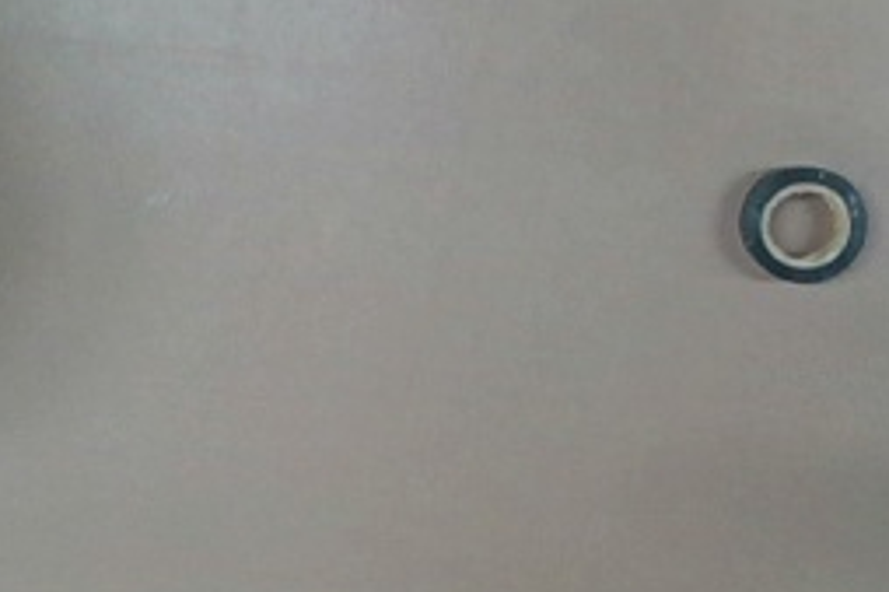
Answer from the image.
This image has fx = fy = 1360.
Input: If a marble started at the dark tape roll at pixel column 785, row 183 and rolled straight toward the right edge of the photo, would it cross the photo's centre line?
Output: no
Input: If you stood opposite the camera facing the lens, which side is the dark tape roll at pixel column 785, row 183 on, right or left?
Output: left
